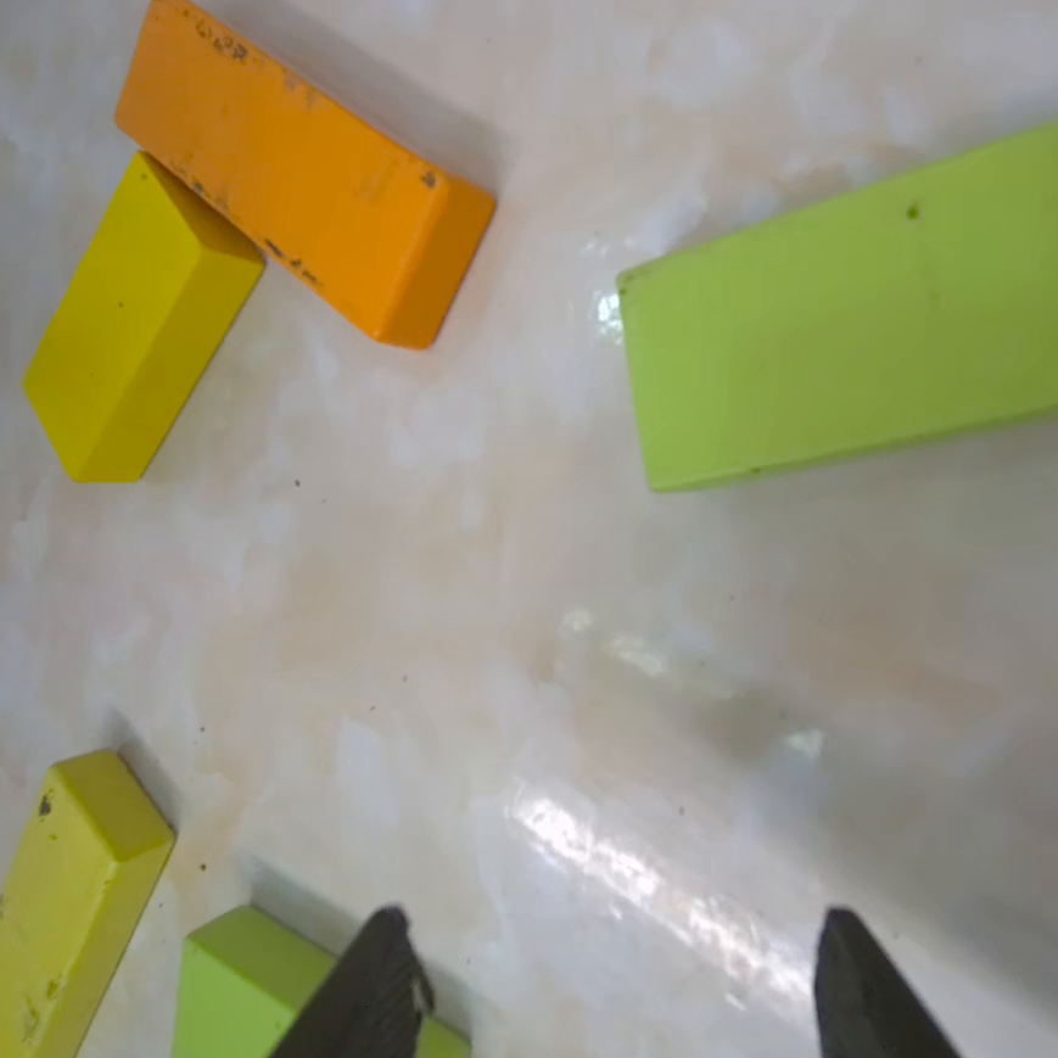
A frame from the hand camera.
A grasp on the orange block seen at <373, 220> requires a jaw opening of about 2.7 centimetres.
